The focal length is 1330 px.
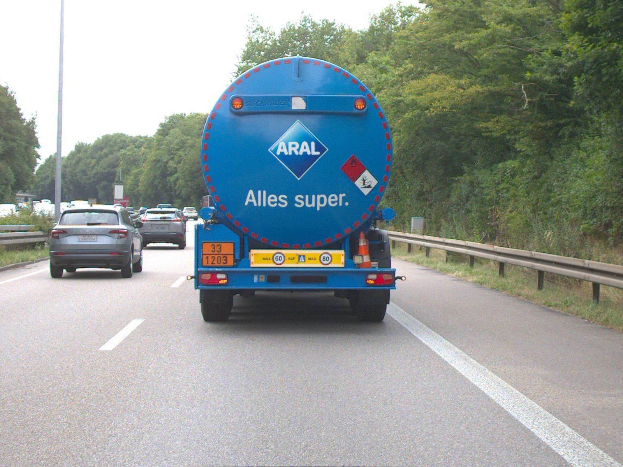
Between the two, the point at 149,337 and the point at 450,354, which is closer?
the point at 450,354

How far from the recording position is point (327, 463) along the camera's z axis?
26.5 feet

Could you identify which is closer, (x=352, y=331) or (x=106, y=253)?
(x=352, y=331)

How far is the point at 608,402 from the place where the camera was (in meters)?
10.8

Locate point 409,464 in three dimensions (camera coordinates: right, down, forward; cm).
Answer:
(59, 139, 807)

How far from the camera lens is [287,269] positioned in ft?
51.1

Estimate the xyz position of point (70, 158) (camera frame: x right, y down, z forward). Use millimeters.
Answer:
(-9884, -3077, 54609)

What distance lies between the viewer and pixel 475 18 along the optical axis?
139 ft

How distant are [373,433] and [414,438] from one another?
367 millimetres

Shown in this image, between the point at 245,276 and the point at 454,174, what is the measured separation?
4026 cm

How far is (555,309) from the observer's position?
66.6ft

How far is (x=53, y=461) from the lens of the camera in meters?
7.99

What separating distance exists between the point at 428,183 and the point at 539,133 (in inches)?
712

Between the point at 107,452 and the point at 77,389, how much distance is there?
294 centimetres

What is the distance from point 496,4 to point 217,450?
111 ft

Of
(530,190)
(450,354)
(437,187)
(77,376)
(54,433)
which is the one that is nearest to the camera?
(54,433)

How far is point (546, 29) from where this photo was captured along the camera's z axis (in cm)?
4145

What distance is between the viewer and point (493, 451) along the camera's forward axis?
8488 millimetres

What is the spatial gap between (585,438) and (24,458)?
3.72 m

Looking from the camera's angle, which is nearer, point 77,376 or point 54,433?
point 54,433

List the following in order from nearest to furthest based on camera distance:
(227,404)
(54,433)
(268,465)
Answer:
(268,465) < (54,433) < (227,404)

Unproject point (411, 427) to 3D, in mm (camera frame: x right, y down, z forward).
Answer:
(704, 1364, 9431)

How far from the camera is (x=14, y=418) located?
9.59m
